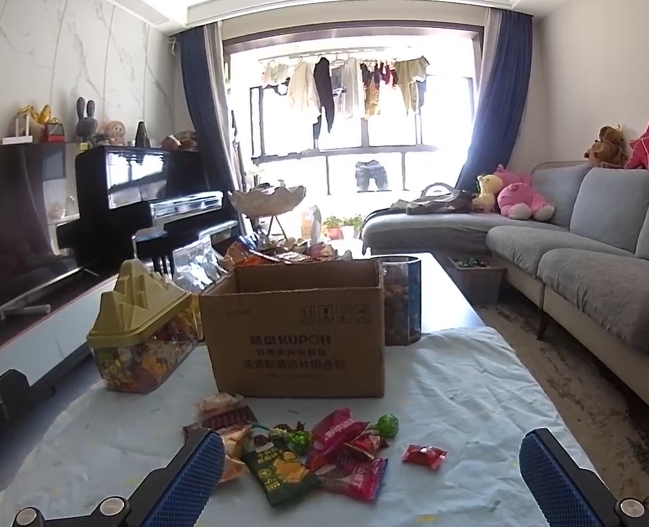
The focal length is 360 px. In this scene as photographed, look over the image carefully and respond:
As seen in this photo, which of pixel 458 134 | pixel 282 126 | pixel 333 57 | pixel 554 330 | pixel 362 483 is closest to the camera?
pixel 362 483

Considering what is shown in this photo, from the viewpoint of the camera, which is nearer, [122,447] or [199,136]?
[122,447]

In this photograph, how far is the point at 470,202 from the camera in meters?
2.407

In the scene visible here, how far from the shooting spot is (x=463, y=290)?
5.897ft

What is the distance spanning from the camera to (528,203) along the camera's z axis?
2.157m

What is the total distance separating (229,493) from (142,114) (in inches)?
116.94

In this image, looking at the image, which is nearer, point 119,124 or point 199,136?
point 119,124

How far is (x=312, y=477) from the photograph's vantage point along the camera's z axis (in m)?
0.285

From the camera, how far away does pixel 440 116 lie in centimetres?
358.0

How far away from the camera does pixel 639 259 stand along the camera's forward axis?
1.101 meters

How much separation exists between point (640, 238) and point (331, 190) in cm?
366.1

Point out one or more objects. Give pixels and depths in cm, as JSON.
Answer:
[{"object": "green lollipop", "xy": [387, 425], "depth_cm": 35.0}, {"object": "round snack canister", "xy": [401, 298], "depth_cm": 56.3}, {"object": "box", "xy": [301, 330], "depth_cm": 42.1}, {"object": "green chip bag", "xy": [280, 467], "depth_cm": 30.3}]

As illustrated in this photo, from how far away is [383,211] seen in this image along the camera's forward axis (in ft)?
8.514

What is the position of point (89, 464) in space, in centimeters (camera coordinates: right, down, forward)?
(-30.3, 22.6, 32.3)

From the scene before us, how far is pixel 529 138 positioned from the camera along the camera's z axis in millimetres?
2617

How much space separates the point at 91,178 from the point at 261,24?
2029 mm

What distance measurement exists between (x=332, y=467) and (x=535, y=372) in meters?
1.115

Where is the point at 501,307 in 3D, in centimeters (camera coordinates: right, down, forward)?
(93.1, 21.6, 172.5)
